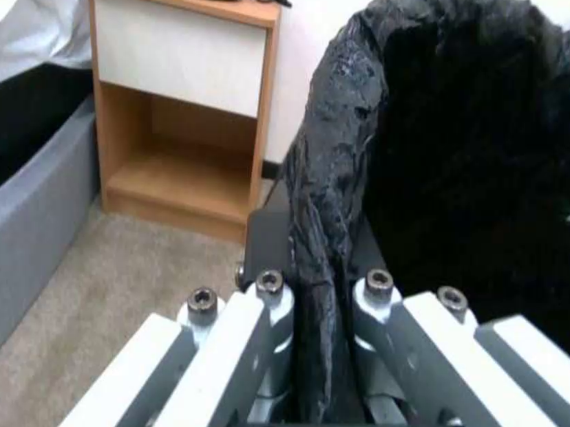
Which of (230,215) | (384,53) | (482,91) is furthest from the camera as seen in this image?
(230,215)

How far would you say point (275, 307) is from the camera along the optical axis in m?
0.09

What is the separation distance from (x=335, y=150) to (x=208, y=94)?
685 mm

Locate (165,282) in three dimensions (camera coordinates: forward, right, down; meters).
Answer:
(0.755, -0.273, 0.119)

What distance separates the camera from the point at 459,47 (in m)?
0.16

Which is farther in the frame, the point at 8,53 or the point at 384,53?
the point at 8,53

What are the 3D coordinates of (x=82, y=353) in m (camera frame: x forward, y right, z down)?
(0.602, -0.373, 0.193)

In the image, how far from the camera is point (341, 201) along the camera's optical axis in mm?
99

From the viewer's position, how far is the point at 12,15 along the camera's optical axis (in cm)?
48.5

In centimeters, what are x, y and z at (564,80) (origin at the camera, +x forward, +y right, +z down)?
(17.4, 14.2, -5.1)

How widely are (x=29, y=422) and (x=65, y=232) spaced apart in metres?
0.33

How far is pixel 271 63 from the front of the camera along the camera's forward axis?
74.5 centimetres

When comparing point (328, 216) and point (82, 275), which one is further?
point (82, 275)

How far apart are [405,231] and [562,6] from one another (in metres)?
1.06

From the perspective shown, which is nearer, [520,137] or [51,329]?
[520,137]

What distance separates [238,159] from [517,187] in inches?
36.18

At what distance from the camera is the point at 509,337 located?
0.07m

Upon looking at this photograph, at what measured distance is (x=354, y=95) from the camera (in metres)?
0.11

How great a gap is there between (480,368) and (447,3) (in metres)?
0.12

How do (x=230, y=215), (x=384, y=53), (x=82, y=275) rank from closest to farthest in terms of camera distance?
(x=384, y=53), (x=82, y=275), (x=230, y=215)

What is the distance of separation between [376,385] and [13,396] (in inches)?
26.29

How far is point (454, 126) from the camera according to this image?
0.613ft

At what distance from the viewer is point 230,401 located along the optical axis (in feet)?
0.22
